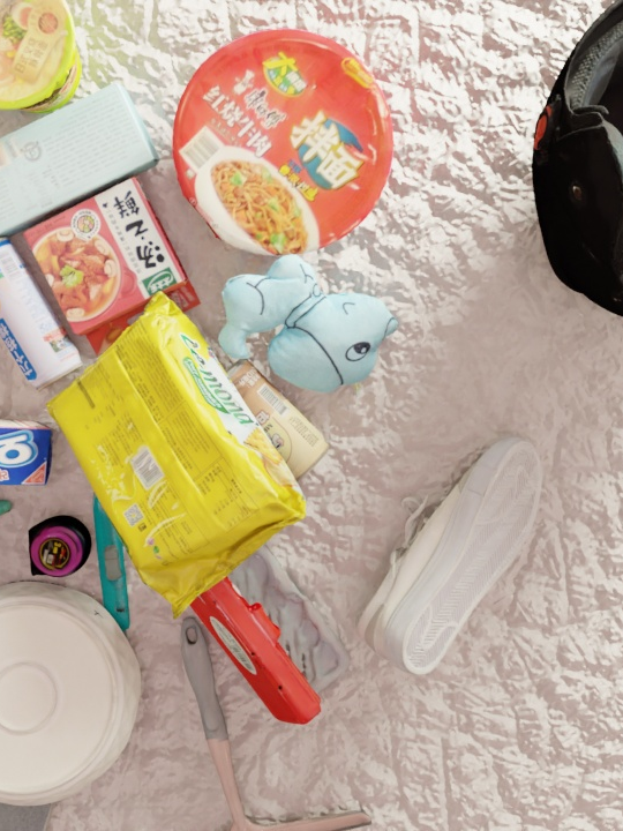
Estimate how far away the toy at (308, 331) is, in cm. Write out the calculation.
Edges: (224, 285), (374, 367)
Physical span ≈ 15.3 cm
Span in the image = √((374 − 224)² + (367 − 285)²) = 171 px
Focal length ≈ 1060 px
Depth = focal length × physical span / span in the image = 1060 × 15.3 / 171 = 94.8 cm
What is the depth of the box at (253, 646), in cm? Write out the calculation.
Edges: (204, 591), (319, 712)
Physical span ≈ 15.5 cm
Span in the image = √((319 − 204)² + (712 − 591)²) = 167 px
Depth = focal length × physical span / span in the image = 1060 × 15.5 / 167 = 98.4 cm
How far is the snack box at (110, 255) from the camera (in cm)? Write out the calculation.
Edges: (53, 215), (115, 339)
Physical span ≈ 12.6 cm
Span in the image = √((115 − 53)² + (339 − 215)²) = 139 px
Depth = focal length × physical span / span in the image = 1060 × 12.6 / 139 = 96.1 cm
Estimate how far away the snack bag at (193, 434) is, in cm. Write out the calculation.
Edges: (106, 350), (242, 562)
Physical span ≈ 21.8 cm
Span in the image = √((242 − 106)² + (562 − 350)²) = 252 px
Depth = focal length × physical span / span in the image = 1060 × 21.8 / 252 = 91.7 cm
